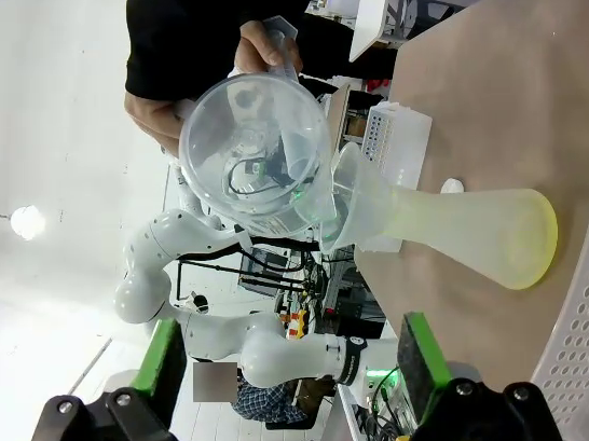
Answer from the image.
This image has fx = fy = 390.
If you stretched a string from the point at (x=536, y=240) straight to the funnel at (x=355, y=204), how long would it be? Measure in feet. Use a full sentence. -> distance from the point at (x=536, y=240) to the funnel at (x=355, y=204) is roughly 0.6 ft
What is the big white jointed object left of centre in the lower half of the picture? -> A robot arm
Where along the depth axis is the surface at (x=74, y=253), counting from the camera? Measure in feet. Use a full sentence. -> Along the camera's viewing axis, the surface at (x=74, y=253) is 15.6 ft out.
What's the camera depth reading for the point at (x=536, y=240)? Measure in feet. Use a full sentence. -> Relative to the camera, the point at (x=536, y=240) sits at a depth of 1.0 ft.
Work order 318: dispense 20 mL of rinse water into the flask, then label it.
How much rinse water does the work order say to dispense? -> 20 mL
How much further from the camera does the surface at (x=13, y=170) appear to be than the funnel at (x=355, y=204)? Measure in feet. Use a full sentence. -> Compared with the funnel at (x=355, y=204), the surface at (x=13, y=170) is farther from the lens by 13.3 ft.
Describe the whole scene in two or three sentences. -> In a sideways view of a cluttered workspace, a person in dark clothing tips a clear pitcher toward a funnel on a yellowish, flask-shaped container standing on a brown table. A white robot arm and a tangle of equipment and cables are behind them. Two dark gripper fingers with green strips reach in from the bottom edge of the picture.
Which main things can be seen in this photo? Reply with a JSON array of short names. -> ["clear pitcher", "funnel", "yellowish flask-shaped container", "white robot arm", "gripper fingers", "person's hands", "brown tabletop", "white perforated object", "cables"]
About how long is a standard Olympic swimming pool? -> A standard Olympic swimming pool is 50 metres long.
